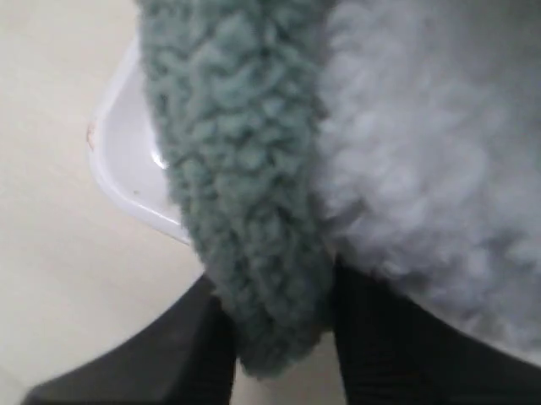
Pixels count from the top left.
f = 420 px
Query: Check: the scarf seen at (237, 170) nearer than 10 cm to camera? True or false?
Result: True
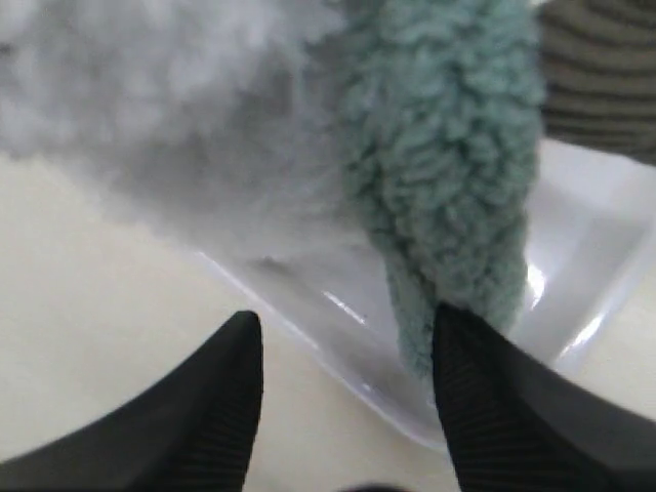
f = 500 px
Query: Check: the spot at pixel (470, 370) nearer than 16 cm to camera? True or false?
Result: True
